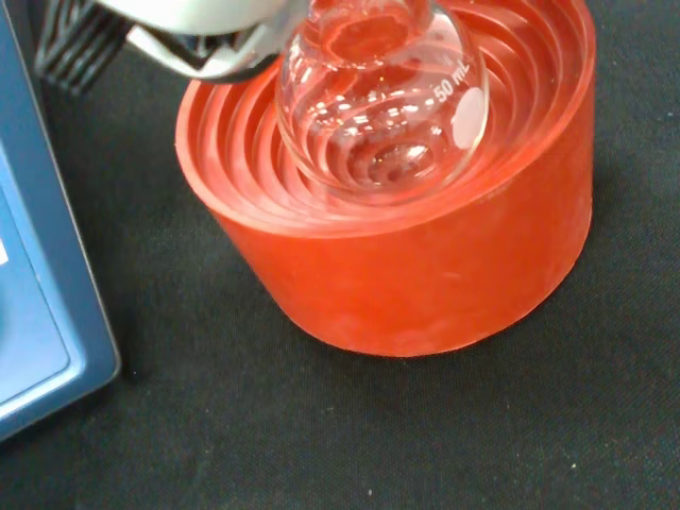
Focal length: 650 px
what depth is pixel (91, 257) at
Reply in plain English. The depth of pixel (91, 257) is 20.7 cm.
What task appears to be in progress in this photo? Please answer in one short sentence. A gripper appears to be picking up or placing a piece of glassware.
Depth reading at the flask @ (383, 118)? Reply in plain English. In camera coordinates, the flask @ (383, 118) has a depth of 14.5 cm.
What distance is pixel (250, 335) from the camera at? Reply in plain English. The depth of pixel (250, 335) is 17.6 cm.
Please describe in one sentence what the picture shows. A clear round glass flask rests in a red ridged holder on a black surface, with part of a gripper above it and the corner of a blue object at the left.
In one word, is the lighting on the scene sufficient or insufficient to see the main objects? Sufficient
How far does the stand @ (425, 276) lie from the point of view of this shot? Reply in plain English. The stand @ (425, 276) has a depth from the camera of 13.2 cm.
